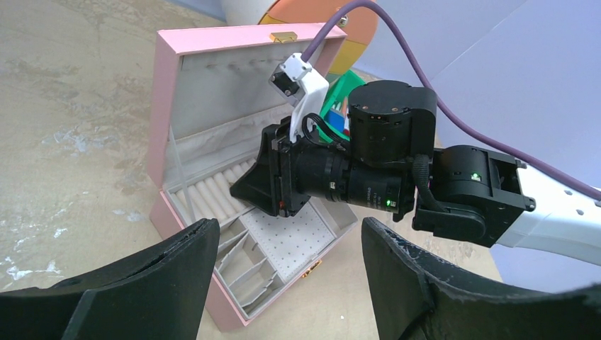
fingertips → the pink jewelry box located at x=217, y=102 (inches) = 8.3
